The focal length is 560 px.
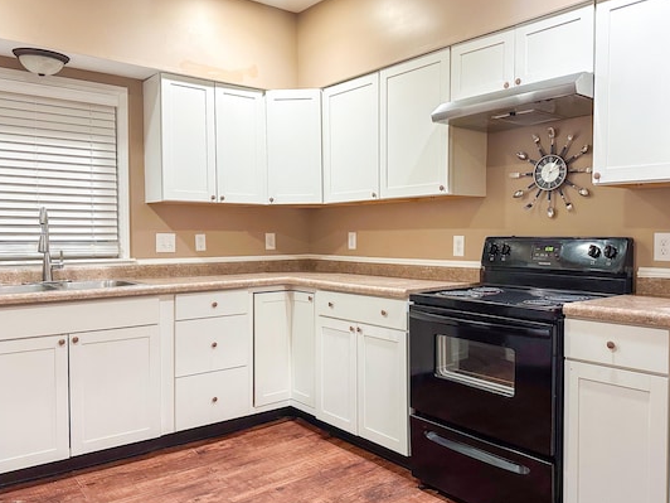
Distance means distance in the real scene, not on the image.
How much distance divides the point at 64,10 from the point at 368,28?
1.65m

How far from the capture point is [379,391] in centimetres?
280

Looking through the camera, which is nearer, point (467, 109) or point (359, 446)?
point (467, 109)

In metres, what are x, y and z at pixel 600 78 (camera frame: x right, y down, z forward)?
(1.04, -0.68, 2.19)

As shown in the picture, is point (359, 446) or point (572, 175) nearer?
point (572, 175)

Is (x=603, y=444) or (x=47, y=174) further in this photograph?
(x=47, y=174)

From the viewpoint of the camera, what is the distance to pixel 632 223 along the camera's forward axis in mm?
2341

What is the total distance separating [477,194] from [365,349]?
3.26 feet

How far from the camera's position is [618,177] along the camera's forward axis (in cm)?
215

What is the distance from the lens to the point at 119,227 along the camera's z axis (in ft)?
11.3

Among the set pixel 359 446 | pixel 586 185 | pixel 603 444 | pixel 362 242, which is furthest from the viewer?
pixel 362 242

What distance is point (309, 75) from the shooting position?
3834mm

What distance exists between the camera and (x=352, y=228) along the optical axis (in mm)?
3855

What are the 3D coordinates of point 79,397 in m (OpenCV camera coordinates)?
(-1.22, 0.70, 2.72)

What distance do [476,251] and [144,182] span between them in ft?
6.73

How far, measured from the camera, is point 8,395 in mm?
2534

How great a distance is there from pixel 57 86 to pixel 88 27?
16.7 inches

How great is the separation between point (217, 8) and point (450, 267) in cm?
215

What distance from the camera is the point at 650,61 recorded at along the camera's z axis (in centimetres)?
205

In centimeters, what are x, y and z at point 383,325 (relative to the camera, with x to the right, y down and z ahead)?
(24, 37, 276)

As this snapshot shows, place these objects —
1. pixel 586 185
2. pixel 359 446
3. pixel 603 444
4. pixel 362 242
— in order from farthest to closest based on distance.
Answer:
pixel 362 242 → pixel 359 446 → pixel 586 185 → pixel 603 444

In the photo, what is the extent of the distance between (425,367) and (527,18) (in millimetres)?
1618

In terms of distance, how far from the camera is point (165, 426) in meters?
3.00
